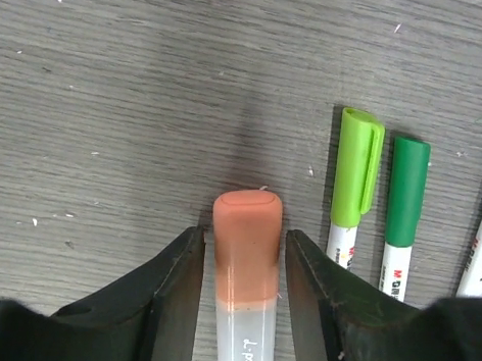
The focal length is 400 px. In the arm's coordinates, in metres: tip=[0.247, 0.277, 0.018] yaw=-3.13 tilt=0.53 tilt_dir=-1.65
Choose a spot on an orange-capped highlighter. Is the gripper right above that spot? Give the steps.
Orange-capped highlighter: pixel (247, 217)
Going straight down, the gripper lands at: (243, 237)
Error right in the image ≈ 0.000 m
Error up in the image ≈ 0.013 m
Image right, in the arm's axes = (cos(yaw), sin(yaw)) = (cos(-3.13), sin(-3.13)) = (-1.000, -0.012)
Image up, in the arm's axes = (-sin(yaw), cos(yaw)) = (0.012, -1.000)
Move = error right × image right + error up × image up = 0.000 × (-1.000, -0.012) + 0.013 × (0.012, -1.000) = (0.000, -0.013) m
Target = tip + move = (0.247, 0.277) + (0.000, -0.013) = (0.247, 0.264) m
Length of the move = √(0.000² + (-0.013)²) = 0.013 m
Lined up (within 0.02 m)? 0.013 < 0.02, so yes
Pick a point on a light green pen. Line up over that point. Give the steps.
Light green pen: pixel (363, 133)
Going straight down, the gripper lands at: (243, 237)
Error right in the image ≈ 0.039 m
Error up in the image ≈ 0.040 m
Image right, in the arm's axes = (cos(yaw), sin(yaw)) = (cos(-3.13), sin(-3.13)) = (-1.000, -0.012)
Image up, in the arm's axes = (-sin(yaw), cos(yaw)) = (0.012, -1.000)
Move = error right × image right + error up × image up = 0.039 × (-1.000, -0.012) + 0.040 × (0.012, -1.000) = (-0.039, -0.040) m
Target = tip + move = (0.247, 0.277) + (-0.039, -0.040) = (0.208, 0.237) m
Length of the move = √((-0.039)² + (-0.040)²) = 0.056 m
Already lined up (within 0.02 m)? 0.056 ≥ 0.02, so no
